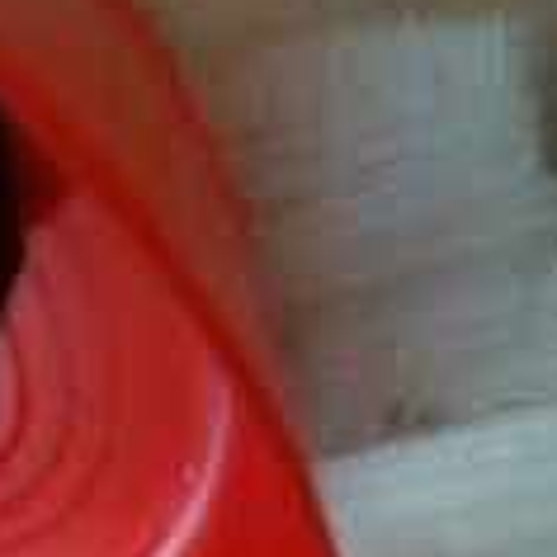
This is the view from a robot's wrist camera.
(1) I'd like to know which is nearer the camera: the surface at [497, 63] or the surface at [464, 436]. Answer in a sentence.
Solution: I'd say the surface at [497, 63].
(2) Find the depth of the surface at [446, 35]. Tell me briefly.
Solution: 2.6 in.
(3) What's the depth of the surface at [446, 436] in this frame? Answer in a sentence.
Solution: It's 3.5 in away.
